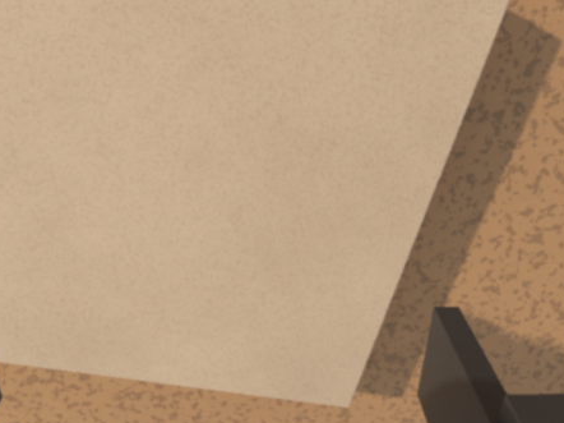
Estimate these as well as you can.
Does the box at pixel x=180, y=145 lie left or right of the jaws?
Left, that's it.
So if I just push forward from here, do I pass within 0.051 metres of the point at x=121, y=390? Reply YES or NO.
NO
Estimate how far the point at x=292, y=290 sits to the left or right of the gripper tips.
2.2 centimetres to the right to line up with the point at x=292, y=290.
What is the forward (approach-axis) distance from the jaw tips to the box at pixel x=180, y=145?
8.2 centimetres or so.
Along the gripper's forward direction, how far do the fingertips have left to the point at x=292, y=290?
Estimated 8.1 centimetres.
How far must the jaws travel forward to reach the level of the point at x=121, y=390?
About 10.0 centimetres, forward only.
